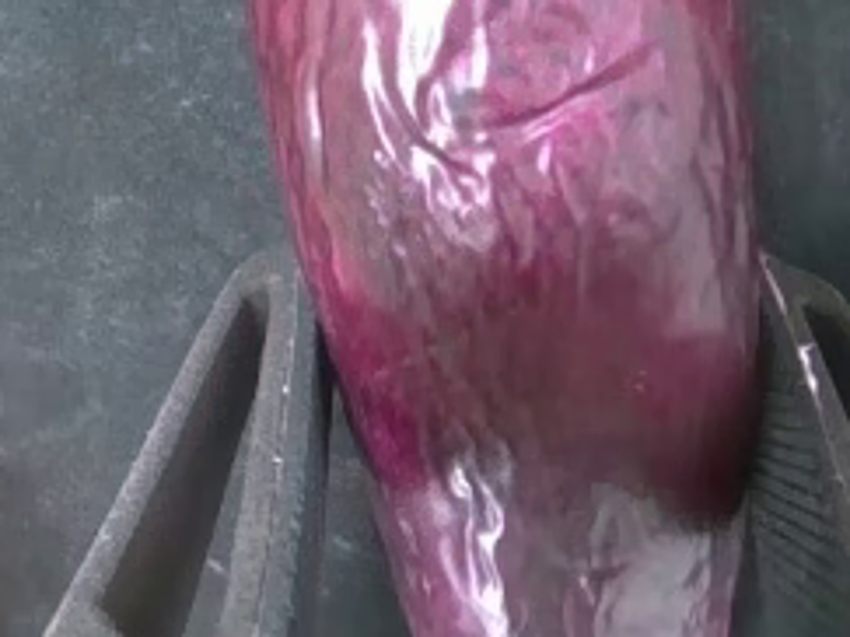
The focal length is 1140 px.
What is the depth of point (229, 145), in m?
0.126
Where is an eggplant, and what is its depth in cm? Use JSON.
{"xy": [494, 15], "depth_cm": 8.2}
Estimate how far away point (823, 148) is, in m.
0.126
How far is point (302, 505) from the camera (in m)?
0.090
